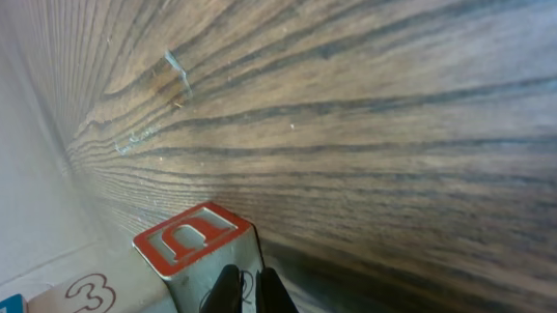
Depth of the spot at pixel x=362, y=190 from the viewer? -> roughly 0.064 metres
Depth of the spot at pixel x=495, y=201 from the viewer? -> roughly 0.047 metres
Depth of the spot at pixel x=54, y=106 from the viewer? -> roughly 0.369 metres
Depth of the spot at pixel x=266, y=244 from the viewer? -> roughly 0.100 metres
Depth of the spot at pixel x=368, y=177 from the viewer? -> roughly 0.062 metres
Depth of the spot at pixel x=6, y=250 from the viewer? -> roughly 0.726 metres
